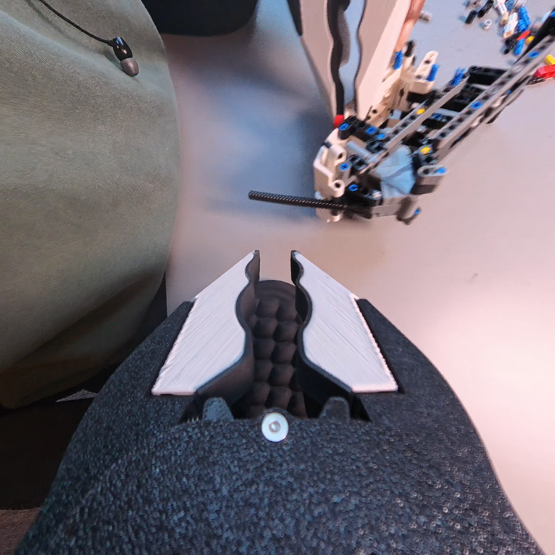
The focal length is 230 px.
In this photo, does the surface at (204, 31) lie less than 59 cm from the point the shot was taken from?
yes
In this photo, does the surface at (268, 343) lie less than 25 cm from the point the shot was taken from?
yes
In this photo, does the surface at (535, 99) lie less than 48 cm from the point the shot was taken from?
yes
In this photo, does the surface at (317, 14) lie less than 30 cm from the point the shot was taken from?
yes
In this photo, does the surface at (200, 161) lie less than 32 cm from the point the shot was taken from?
yes
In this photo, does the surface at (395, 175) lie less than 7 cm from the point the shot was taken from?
no
